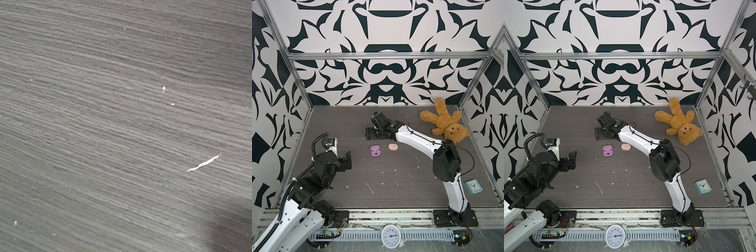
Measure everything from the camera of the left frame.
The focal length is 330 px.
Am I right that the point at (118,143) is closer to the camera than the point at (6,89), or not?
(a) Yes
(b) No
(a) Yes
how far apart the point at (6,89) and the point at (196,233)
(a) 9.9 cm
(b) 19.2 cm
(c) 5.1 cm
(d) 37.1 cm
(b) 19.2 cm
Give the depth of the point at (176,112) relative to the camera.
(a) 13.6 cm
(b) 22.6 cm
(b) 22.6 cm
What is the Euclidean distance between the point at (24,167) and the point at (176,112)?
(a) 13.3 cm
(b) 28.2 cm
(a) 13.3 cm
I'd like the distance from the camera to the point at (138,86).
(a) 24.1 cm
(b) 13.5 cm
(a) 24.1 cm
